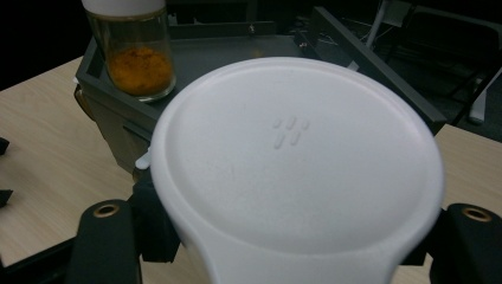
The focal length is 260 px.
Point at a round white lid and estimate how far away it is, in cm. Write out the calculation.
Pixel: (296, 172)
Edges: (152, 170), (443, 170)
Apparent size = 443 - 152 = 291 px
Physical size ~ 8.0 cm
Distance from the camera = focal length * physical size / apparent size = 260 * 8.0 / 291 = 7.1 cm
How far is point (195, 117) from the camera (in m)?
0.08
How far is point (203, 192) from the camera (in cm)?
6.7
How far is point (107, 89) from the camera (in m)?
0.22
